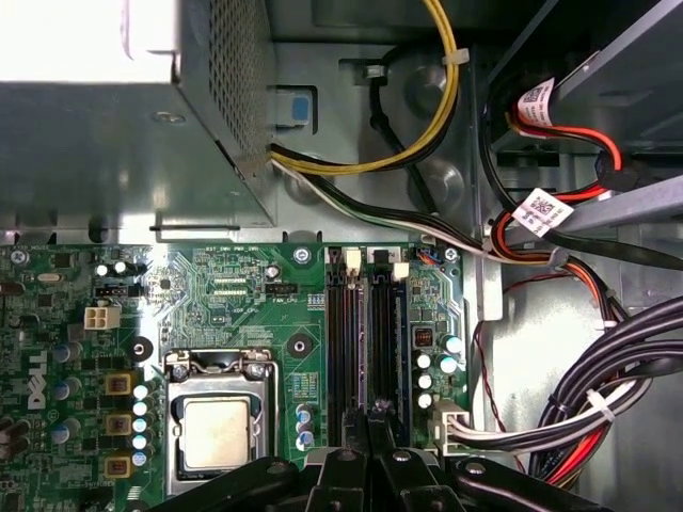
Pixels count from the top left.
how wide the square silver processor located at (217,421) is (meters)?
Best guess: 0.031 meters.
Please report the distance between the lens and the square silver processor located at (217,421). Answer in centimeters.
That's 19.3 centimeters.
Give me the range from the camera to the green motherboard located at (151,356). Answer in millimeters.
That's 198 millimeters.
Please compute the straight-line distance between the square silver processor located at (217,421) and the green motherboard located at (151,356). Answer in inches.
1.7 inches
